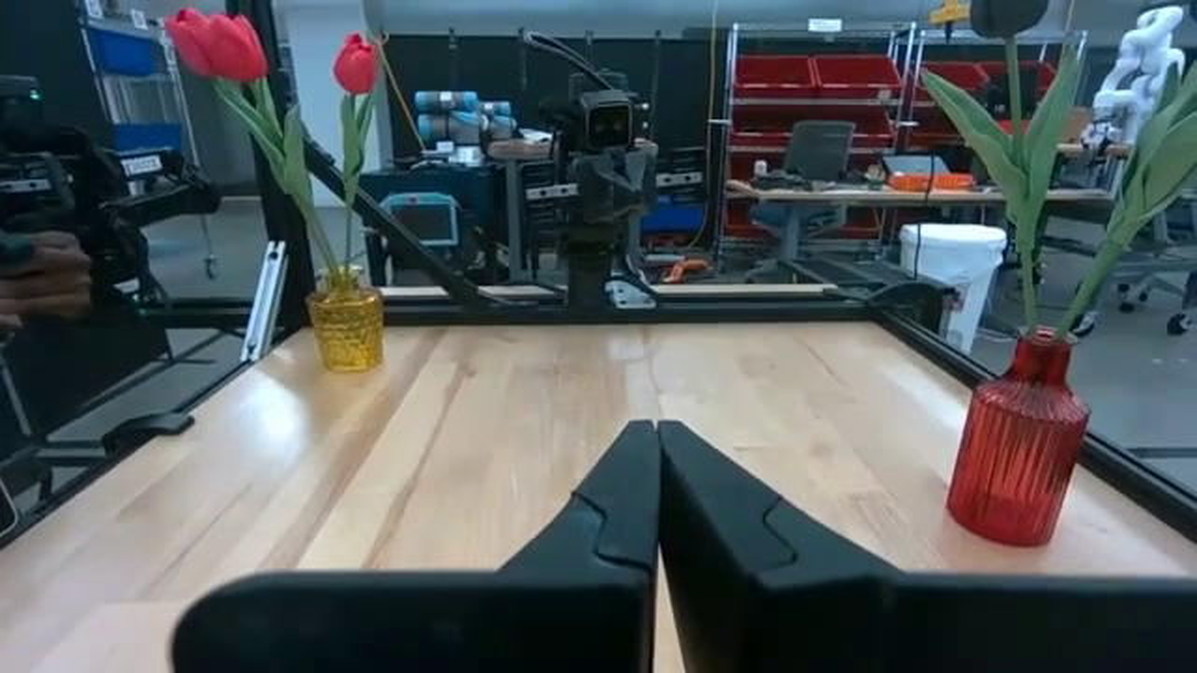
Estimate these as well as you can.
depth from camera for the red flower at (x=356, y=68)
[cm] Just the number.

46.4

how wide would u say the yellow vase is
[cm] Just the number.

6.7

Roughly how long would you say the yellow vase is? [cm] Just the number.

10.1

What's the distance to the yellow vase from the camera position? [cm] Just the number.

60.7

